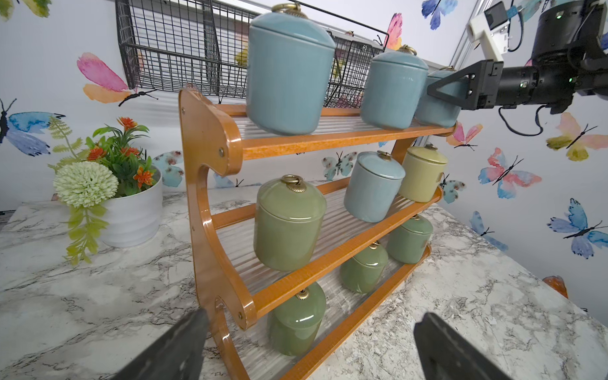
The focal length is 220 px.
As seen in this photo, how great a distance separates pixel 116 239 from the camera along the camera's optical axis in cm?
39.0

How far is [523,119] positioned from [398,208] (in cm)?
58.4

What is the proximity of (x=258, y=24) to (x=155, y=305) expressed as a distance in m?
0.38

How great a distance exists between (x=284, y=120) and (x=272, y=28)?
63 millimetres

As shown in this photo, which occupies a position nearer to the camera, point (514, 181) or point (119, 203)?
point (119, 203)

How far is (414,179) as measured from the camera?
1.392 feet

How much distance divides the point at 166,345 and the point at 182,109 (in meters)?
0.20

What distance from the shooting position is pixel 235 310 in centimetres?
20.7

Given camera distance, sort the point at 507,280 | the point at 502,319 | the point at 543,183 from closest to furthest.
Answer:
the point at 502,319
the point at 507,280
the point at 543,183

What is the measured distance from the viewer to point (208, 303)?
0.967 feet

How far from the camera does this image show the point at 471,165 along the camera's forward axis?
783mm

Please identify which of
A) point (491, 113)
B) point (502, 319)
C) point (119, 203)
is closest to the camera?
point (119, 203)

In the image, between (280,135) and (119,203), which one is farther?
(119,203)

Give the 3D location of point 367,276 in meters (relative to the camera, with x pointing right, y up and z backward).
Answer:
(0.110, -0.141, -0.379)

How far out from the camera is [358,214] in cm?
35.8

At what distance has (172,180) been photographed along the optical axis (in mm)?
556

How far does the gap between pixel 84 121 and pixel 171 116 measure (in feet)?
0.47

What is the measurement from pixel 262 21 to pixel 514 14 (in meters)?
0.89

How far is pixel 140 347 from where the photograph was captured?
296 mm

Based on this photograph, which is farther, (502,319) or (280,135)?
(502,319)

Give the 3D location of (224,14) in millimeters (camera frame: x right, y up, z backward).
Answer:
(-147, 308, -425)

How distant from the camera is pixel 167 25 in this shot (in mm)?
402

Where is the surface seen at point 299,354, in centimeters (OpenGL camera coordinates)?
(-0.6, -20.8, -29.6)
